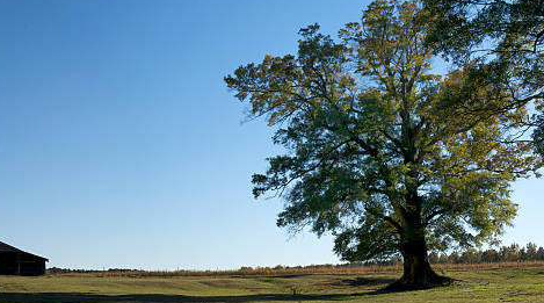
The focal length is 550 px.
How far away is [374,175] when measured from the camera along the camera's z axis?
33.6m

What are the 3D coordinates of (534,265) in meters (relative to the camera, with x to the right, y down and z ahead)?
(25.94, 11.28, 55.01)

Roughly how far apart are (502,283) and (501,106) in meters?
20.0

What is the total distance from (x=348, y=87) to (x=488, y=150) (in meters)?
14.5

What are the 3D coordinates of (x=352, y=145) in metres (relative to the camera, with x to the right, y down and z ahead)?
(5.28, -0.38, 36.39)

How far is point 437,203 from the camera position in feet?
114

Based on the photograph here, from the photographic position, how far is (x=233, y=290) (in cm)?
4026

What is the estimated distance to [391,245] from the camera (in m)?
37.8

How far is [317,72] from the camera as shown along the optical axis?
126 ft

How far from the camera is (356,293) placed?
36.1 metres

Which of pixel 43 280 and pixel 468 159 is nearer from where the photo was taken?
pixel 468 159

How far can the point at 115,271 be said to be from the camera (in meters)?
77.0

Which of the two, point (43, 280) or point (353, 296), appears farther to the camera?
point (43, 280)

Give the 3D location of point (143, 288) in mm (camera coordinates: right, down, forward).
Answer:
(-9545, 10152, 39952)

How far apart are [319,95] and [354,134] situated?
5.03 metres

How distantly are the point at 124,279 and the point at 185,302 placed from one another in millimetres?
22732

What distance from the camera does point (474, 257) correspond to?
8079cm

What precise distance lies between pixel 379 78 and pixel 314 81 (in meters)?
4.45

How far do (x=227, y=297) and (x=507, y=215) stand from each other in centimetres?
1907

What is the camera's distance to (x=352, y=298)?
96.6 ft
